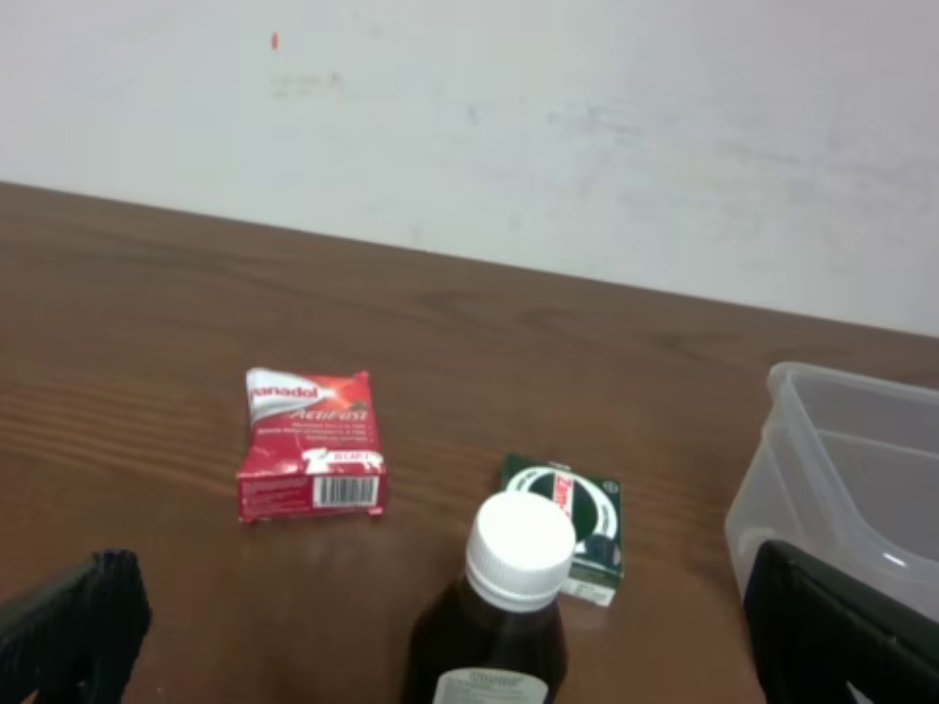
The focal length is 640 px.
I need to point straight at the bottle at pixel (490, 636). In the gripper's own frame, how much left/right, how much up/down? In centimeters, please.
1.8 centimeters to the right and 8.4 centimeters down
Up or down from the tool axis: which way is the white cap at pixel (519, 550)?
down
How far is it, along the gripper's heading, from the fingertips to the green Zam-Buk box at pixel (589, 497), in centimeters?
18.2 centimeters
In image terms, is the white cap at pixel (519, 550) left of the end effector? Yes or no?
no
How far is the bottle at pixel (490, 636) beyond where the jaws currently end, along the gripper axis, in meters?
0.059 meters
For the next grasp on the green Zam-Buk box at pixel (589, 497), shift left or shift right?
right
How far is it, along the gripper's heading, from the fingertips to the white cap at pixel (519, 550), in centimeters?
6.3 centimeters
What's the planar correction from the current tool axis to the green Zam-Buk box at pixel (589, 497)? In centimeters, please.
7.9 centimeters to the right and 13.2 centimeters down
